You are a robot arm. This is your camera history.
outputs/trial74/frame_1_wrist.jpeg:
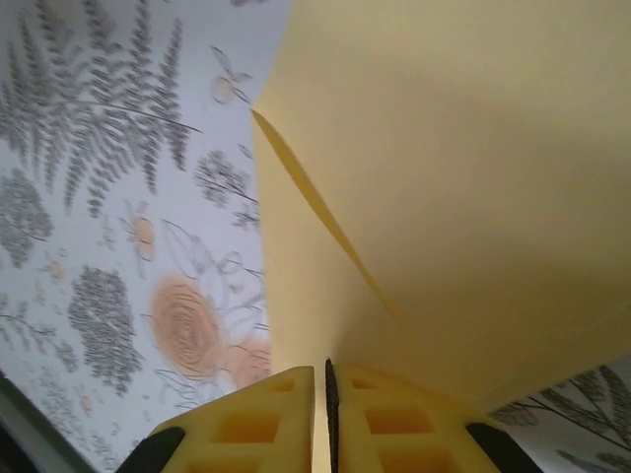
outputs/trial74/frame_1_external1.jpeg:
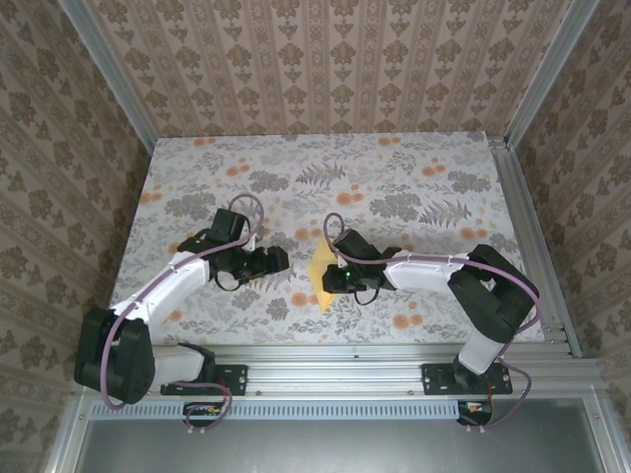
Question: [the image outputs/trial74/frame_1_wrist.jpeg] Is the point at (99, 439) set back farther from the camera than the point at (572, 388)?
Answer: yes

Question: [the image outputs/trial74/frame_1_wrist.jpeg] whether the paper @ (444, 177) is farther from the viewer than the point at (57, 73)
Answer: no

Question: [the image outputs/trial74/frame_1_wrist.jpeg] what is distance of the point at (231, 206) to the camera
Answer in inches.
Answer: Maybe 5.0in.

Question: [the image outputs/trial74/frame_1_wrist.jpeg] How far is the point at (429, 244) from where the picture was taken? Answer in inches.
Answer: About 3.7in from the camera.

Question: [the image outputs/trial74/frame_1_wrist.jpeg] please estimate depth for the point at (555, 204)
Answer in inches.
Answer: Its depth is about 3.1in.

